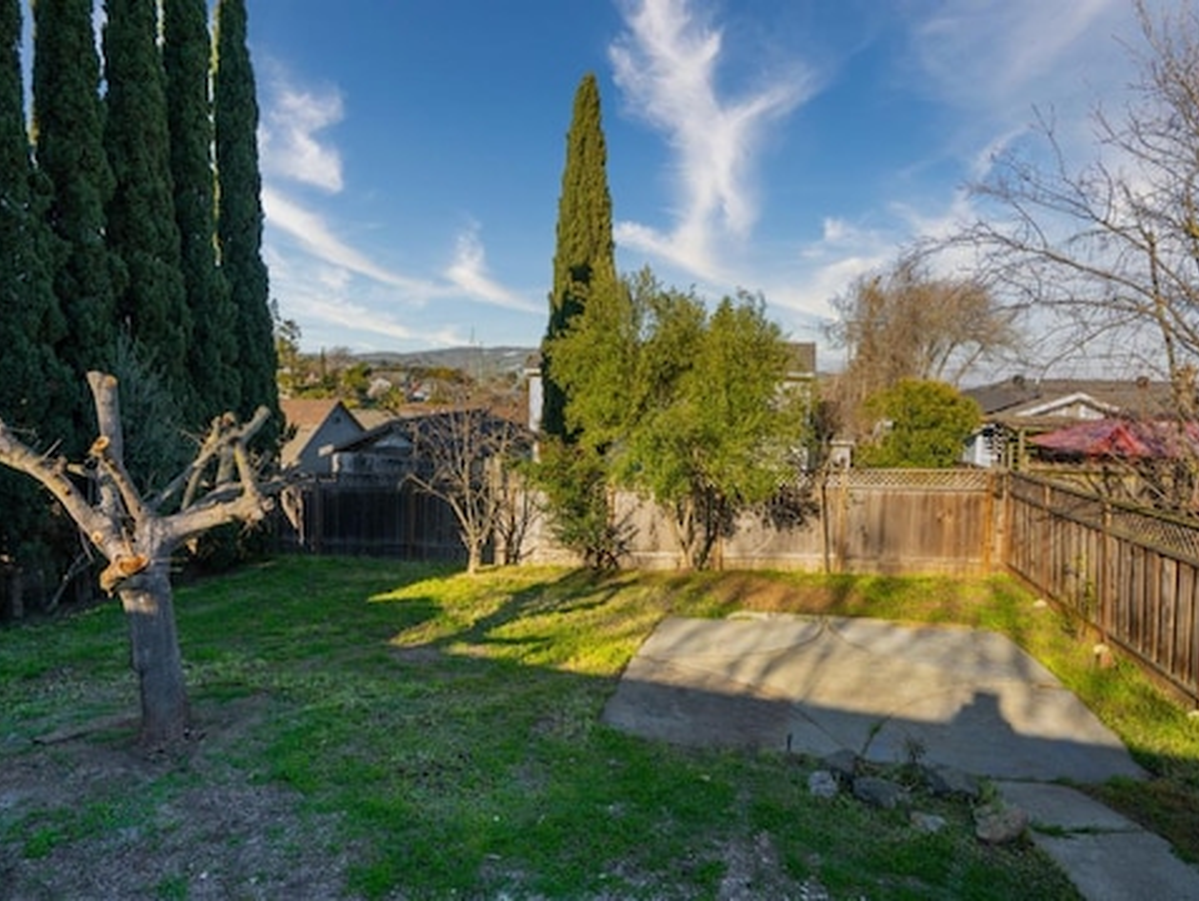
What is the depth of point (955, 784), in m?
3.84
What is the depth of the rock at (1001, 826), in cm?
334.0
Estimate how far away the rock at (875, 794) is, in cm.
374.0
